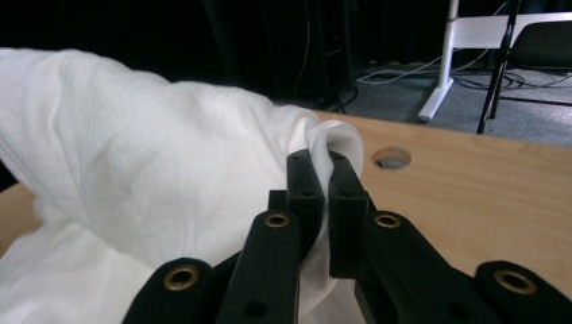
Find the cloth and give the pixel. column 136, row 154
which is deeper the surface at column 480, row 166 or the surface at column 435, row 51
Answer in a sentence. Ranking the surface at column 480, row 166 and the surface at column 435, row 51 by depth, the farther comes out as the surface at column 435, row 51.
